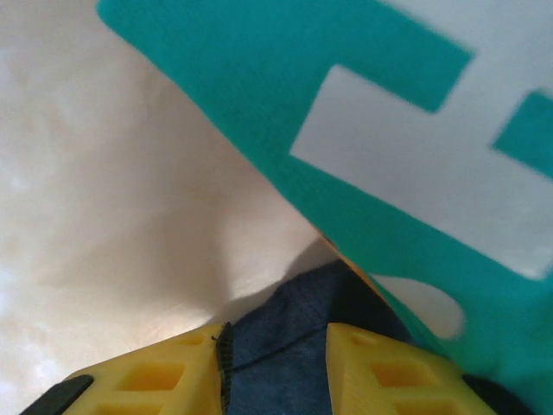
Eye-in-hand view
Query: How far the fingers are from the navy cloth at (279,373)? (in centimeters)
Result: My estimate: 1.8 cm.
